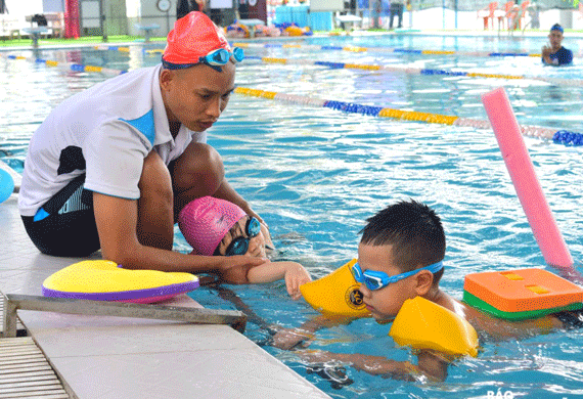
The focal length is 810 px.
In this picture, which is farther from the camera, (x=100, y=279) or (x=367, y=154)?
(x=367, y=154)

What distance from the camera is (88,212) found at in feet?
10.2

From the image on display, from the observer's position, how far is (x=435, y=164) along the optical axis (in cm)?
599

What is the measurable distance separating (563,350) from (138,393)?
1.44 metres

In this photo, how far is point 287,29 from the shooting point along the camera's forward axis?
2686 cm

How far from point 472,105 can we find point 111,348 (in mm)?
7521

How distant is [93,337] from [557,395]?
1369mm

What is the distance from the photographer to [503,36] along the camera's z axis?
23.4 metres

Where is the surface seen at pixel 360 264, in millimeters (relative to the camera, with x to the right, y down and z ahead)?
(230, 216, 2688)

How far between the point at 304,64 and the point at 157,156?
528 inches

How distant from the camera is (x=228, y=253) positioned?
10.9 feet

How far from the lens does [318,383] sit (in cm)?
241

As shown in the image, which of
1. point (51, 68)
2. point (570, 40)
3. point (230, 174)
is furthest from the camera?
point (570, 40)

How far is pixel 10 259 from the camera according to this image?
330cm

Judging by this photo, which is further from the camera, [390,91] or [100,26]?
[100,26]

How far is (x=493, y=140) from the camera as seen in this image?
6.98m

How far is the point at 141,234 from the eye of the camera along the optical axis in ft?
9.92

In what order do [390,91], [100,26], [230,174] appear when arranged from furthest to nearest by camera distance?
1. [100,26]
2. [390,91]
3. [230,174]

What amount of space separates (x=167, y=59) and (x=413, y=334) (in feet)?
4.12

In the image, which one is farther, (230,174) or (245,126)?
(245,126)

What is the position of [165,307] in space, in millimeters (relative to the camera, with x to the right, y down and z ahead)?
(-395, 338, 2515)

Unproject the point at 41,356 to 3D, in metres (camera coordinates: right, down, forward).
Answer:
(-0.70, 0.44, 2.23)

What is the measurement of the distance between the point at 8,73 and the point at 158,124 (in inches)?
518
